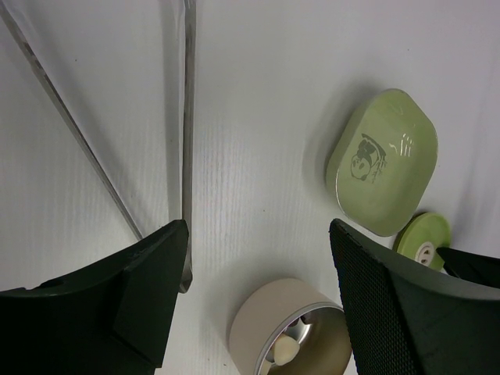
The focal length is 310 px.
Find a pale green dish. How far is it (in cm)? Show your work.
Position in the image: (384, 156)
Edge pixels: (354, 220), (414, 101)
Size in the image = sqrt((414 - 354)^2 + (220 - 101)^2) = 133 px
Real size: about 14.2 cm
Distance from the camera = focal length * real size / size in the image = 310 * 14.2 / 133 = 33.1 cm
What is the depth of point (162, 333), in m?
0.114
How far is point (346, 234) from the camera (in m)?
0.122
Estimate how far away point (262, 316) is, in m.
0.274
